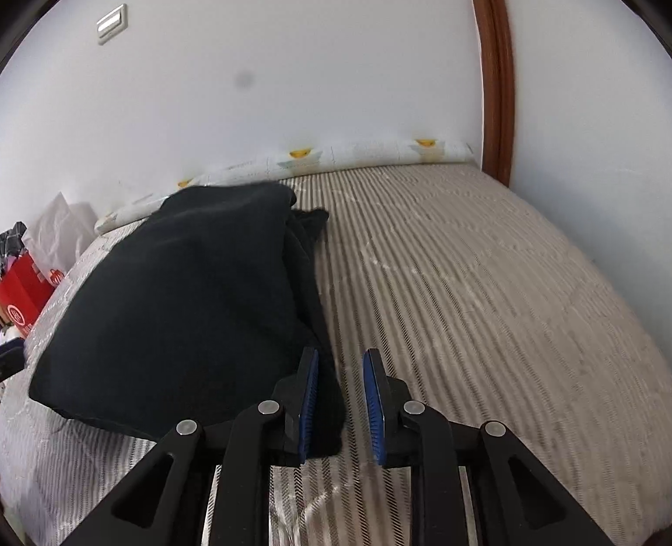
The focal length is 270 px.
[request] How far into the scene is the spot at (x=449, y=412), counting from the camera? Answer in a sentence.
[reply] The depth is 0.144 meters.
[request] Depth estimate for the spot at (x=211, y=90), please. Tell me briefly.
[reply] 0.387 meters or so.
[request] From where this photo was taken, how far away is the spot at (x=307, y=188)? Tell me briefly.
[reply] 0.425 meters from the camera.
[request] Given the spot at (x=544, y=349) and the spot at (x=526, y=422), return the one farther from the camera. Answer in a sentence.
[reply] My answer is the spot at (x=544, y=349).
